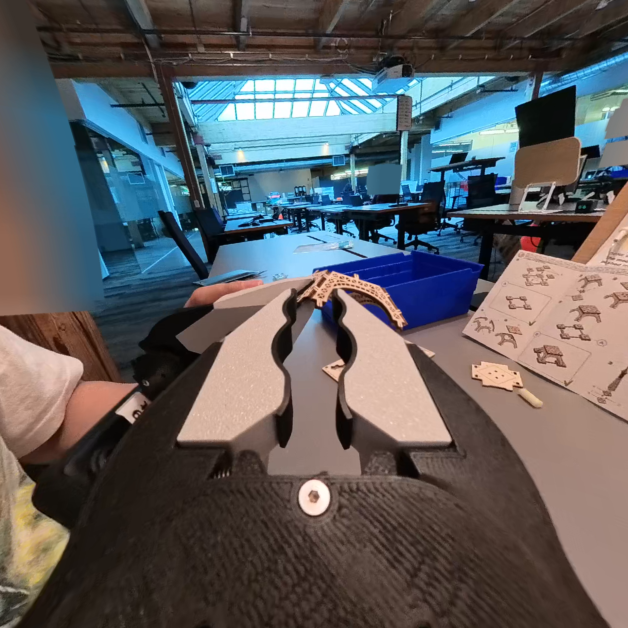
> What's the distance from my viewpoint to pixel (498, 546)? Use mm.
about 44 millimetres
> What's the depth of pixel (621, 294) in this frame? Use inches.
about 12.5 inches
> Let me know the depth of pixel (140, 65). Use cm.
about 377.7 centimetres
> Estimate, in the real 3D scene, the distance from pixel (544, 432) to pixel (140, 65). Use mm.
about 5767 millimetres
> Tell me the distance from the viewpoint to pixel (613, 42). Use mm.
about 4880 millimetres
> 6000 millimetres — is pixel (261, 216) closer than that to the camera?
yes
